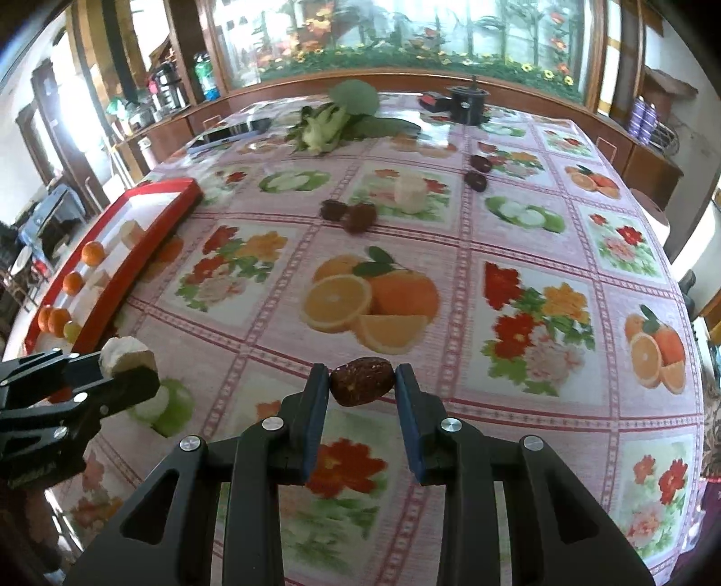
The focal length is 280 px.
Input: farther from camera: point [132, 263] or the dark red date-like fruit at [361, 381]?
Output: point [132, 263]
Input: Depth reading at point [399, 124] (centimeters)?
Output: 33.0
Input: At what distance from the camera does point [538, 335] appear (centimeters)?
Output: 14.8
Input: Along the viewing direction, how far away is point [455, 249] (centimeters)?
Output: 19.6
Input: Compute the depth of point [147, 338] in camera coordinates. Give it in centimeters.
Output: 17.6
